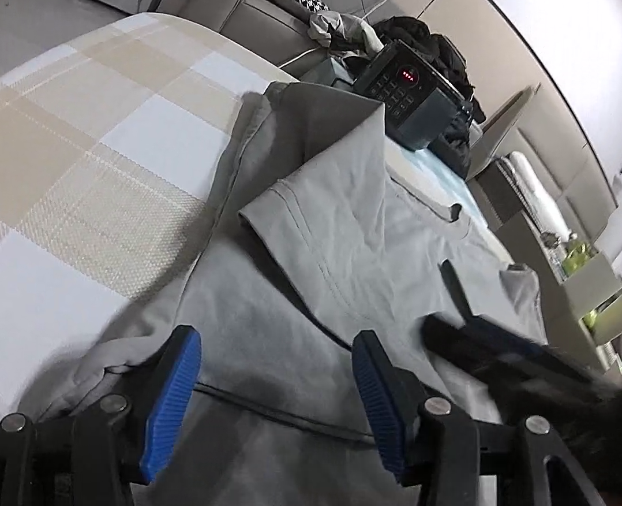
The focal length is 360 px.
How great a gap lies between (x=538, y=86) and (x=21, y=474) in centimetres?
300.6

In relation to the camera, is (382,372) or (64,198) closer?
(382,372)

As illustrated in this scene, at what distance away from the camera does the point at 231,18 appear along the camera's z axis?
48.19 inches

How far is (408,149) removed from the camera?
1015mm

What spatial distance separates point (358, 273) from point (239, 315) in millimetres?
102

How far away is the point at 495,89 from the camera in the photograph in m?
2.138

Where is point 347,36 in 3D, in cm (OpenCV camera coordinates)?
(17.0, -90.1, 128.8)

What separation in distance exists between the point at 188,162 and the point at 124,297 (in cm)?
10.9

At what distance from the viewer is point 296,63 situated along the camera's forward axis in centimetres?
132.7

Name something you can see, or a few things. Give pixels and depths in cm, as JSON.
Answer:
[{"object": "checked beige-and-white table", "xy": [14, 205], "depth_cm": 11.7}]

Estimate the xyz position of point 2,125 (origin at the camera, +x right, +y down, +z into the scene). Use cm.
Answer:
(-16.6, -7.0, 12.9)

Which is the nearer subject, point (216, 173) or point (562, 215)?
point (216, 173)

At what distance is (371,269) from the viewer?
0.252 meters

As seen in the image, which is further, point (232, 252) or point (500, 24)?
point (500, 24)

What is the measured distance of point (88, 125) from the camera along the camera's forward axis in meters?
0.173

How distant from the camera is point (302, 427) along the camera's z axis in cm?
14.3

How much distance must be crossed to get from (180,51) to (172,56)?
0.025m

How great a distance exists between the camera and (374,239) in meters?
0.268
